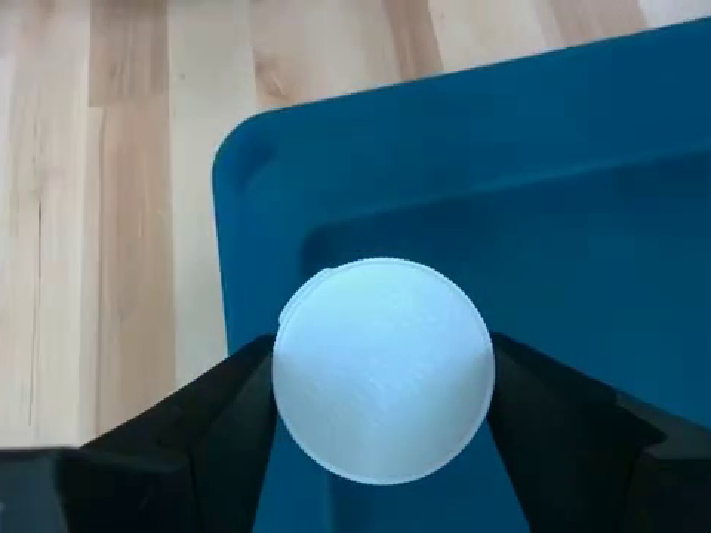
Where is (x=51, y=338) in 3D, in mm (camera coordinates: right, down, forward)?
(-134, 31, 202)

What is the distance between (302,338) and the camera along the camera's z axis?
3.74 inches

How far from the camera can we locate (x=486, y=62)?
0.724 ft

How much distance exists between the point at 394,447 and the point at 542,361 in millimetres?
32

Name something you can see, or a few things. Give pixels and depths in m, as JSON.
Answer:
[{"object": "white cap", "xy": [385, 372], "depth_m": 0.094}]

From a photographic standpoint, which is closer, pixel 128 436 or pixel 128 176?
pixel 128 436

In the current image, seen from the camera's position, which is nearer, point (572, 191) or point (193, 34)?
point (572, 191)

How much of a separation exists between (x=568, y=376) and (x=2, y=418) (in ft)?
0.726

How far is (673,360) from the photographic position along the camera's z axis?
176 mm

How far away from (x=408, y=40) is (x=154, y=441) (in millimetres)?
219

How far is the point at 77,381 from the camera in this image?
7.67 inches

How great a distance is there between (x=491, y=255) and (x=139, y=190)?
0.526 ft

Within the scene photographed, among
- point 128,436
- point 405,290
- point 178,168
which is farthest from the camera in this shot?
point 178,168

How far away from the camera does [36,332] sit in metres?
0.204

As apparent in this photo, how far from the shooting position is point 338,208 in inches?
7.87

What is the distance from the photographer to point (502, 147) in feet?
0.596

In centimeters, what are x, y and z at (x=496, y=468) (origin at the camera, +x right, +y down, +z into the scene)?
(5.0, 7.1, 17.0)

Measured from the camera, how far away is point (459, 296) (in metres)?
0.097
